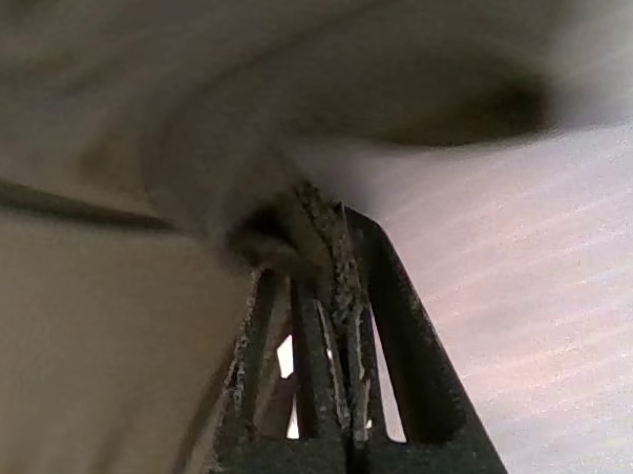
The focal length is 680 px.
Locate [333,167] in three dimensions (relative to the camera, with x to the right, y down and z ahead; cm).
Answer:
(0.3, -1.2, 12.1)

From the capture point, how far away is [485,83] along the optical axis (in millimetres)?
114

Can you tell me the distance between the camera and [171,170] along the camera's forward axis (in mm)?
125

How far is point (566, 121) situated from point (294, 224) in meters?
0.051

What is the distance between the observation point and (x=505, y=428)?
155mm

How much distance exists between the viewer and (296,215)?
0.120 meters

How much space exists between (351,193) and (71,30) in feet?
0.183

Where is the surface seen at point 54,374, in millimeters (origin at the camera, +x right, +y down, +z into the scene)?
(-64, 33, 160)

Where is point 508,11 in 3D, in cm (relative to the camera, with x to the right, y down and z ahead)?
(3.0, -3.6, 10.8)

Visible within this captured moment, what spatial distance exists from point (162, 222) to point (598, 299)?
8.9 cm

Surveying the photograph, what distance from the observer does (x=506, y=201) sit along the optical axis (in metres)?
0.132

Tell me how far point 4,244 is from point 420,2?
0.094m

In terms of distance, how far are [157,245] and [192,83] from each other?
0.036 meters

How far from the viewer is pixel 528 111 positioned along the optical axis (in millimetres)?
117

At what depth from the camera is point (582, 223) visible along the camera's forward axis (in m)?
0.133

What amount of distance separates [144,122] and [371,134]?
41 mm

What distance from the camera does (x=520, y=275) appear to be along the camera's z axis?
138mm

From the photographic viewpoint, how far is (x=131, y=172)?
127 mm
